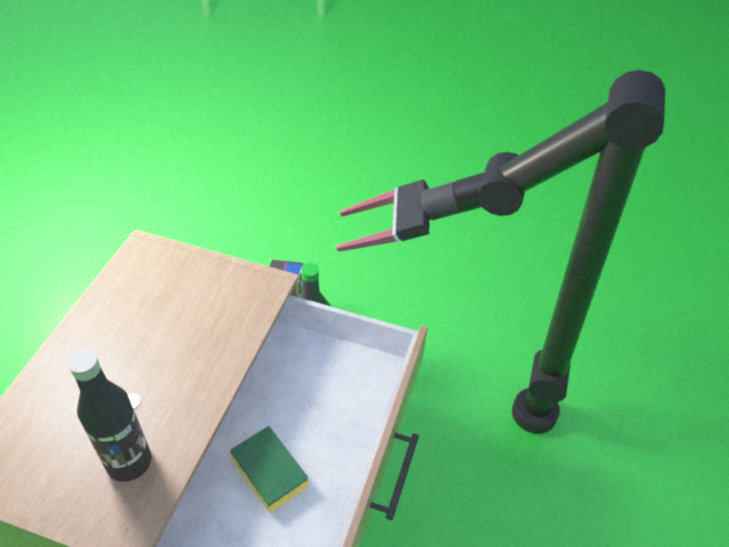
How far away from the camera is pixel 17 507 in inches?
34.78

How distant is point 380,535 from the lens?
47.35 inches

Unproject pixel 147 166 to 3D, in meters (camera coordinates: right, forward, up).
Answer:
(-0.562, 1.822, 0.277)

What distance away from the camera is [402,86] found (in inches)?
82.86

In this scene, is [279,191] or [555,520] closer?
[555,520]

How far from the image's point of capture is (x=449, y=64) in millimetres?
2194

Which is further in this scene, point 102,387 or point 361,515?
point 361,515

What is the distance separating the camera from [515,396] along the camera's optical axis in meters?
1.396

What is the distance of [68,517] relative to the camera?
0.877 metres

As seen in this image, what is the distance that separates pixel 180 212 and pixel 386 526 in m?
0.912

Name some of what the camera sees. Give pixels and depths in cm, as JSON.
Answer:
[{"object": "sponge", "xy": [269, 469], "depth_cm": 100.6}]

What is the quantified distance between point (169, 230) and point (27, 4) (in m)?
1.240

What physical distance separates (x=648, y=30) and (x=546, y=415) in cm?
163.9

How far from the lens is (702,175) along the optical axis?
1877 mm

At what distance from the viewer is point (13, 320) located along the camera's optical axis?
58.24 inches

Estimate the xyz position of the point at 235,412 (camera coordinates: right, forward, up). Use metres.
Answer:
(-0.202, 1.099, -0.217)

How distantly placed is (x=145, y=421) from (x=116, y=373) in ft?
0.316

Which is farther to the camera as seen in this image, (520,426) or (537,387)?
(520,426)
